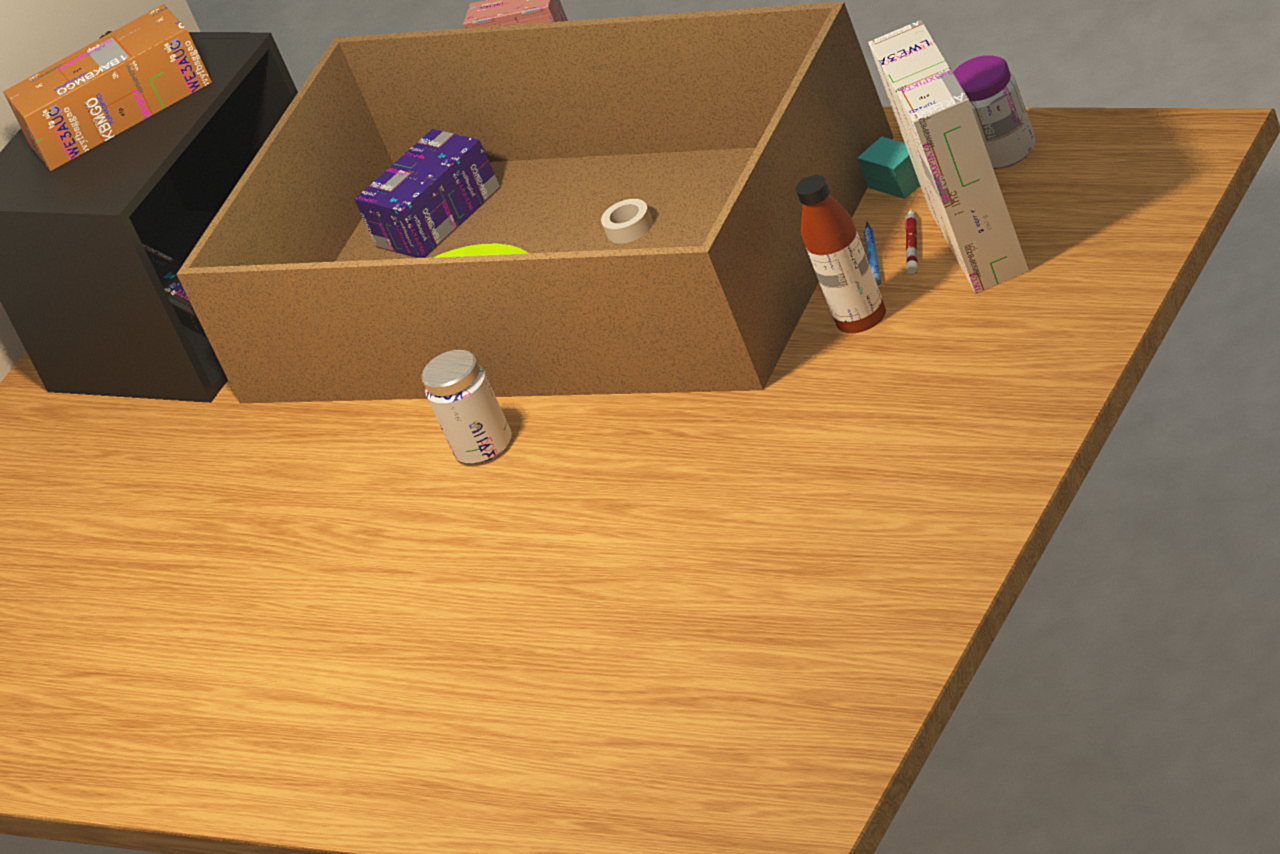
the pen at (911,243) depth value - 4.44 m
real distance the point at (686,416) to the point at (131,311) - 0.63 m
distance camera to the box at (107,87) - 4.61 m
range delta the point at (305,73) minus the point at (503,178) - 1.60 m
camera depth of the point at (773,486) - 4.22 m
the point at (603,75) camera depth - 4.69 m
estimated depth of the point at (131,311) - 4.61 m
Euclidean the box at (107,87)–the point at (305,73) - 1.80 m
